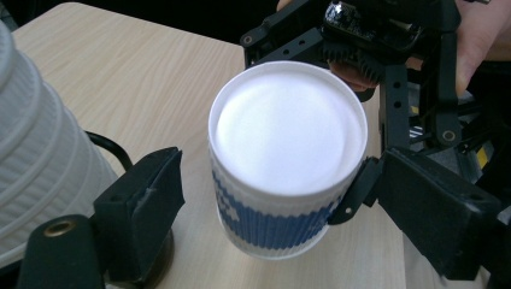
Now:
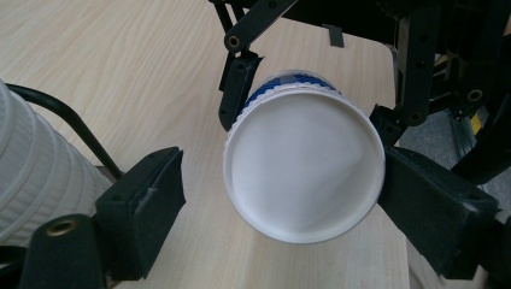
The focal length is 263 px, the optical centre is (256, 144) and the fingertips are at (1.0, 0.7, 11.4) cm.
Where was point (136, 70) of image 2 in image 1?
[162, 105]
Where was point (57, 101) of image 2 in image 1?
[111, 142]
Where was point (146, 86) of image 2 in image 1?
[170, 120]
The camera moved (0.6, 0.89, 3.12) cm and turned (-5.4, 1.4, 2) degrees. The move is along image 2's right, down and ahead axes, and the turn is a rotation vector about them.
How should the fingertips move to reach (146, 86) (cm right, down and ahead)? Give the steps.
In image 1: (170, 120)
Lens distortion: small, but the shift is too small to rely on once the turn is undone
Estimated depth ≈ 30.2 cm
Right of the camera ≈ -12.7 cm
Down from the camera ≈ -6.8 cm
From the fingertips = (right, down, depth) - fingertips = (-12.7, -6.8, 30.2) - (1.0, 0.7, 11.4) = (-13.7, -7.5, 18.8) cm
Would closing now pinch that exact spot? no
